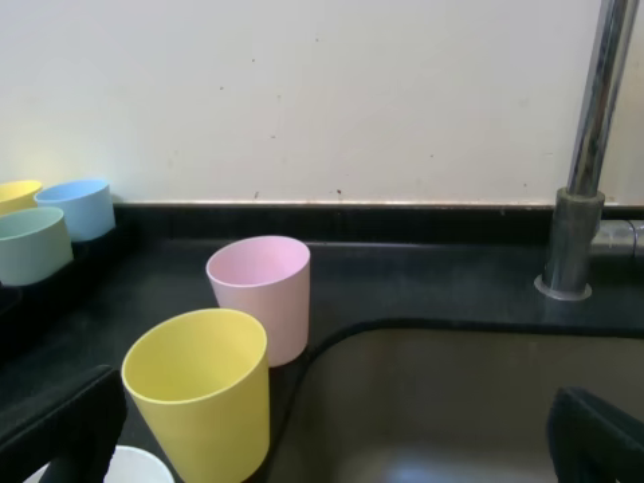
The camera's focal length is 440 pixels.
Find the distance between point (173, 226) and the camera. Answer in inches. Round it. 21 inches
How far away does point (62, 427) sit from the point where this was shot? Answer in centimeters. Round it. 8 centimeters
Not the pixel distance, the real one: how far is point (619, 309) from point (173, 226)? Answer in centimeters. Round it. 48 centimeters
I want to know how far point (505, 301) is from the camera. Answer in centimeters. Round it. 38 centimeters
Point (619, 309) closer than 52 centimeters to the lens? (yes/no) Yes
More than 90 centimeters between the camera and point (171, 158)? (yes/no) No
